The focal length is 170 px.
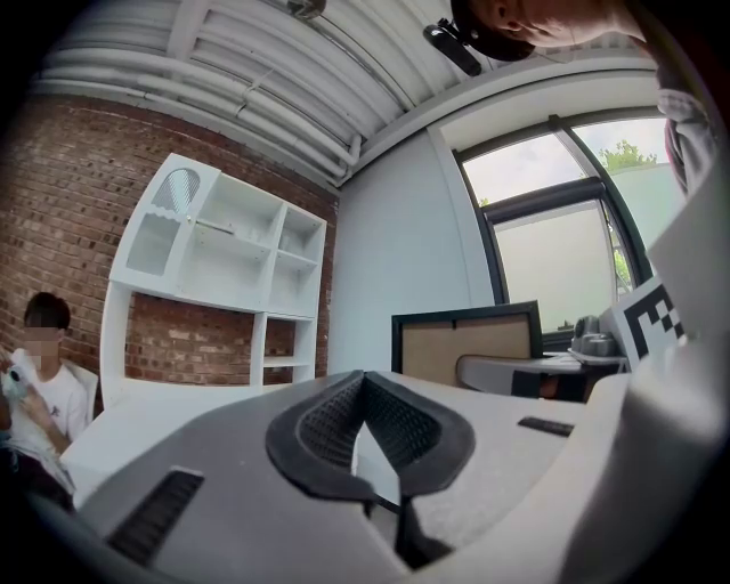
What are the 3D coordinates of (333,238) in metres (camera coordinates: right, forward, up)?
(-0.294, 1.563, 0.472)

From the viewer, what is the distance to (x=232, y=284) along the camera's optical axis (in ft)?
2.726

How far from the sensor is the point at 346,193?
64.90 inches

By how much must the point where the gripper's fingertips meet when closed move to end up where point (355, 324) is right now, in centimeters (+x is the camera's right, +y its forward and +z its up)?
(-7.6, 106.7, -19.2)

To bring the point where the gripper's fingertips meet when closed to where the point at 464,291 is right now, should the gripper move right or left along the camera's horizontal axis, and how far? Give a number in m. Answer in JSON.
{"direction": "right", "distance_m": 0.458}

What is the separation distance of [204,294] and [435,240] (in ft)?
4.191

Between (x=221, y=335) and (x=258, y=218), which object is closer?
(x=221, y=335)

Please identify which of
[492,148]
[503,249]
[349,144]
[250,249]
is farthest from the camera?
[349,144]

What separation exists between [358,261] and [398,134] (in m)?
1.167

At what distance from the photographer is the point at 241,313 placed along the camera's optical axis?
90.4cm

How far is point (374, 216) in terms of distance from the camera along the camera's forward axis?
1.275 metres

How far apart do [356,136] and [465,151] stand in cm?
101.3

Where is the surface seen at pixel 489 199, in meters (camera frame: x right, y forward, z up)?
(0.904, 1.007, 0.656)

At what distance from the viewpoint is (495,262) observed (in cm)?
85.2

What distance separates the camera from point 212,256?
2.501 feet

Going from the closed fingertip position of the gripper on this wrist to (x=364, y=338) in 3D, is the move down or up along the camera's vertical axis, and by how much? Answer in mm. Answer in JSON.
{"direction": "down", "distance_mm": 266}

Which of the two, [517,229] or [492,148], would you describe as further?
[492,148]

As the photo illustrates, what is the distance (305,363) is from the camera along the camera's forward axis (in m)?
0.851

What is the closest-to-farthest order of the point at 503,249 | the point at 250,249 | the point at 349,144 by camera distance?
the point at 250,249
the point at 503,249
the point at 349,144

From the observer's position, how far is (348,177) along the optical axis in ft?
4.689

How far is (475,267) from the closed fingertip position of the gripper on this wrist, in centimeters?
80.0

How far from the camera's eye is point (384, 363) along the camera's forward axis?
0.953 metres

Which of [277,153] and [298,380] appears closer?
[298,380]

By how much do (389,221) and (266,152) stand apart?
1.213m

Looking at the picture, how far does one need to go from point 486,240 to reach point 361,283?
86.9 cm

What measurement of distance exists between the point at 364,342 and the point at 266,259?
77.0 cm

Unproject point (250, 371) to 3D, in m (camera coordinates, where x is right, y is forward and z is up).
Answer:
(-0.695, 0.876, -0.499)
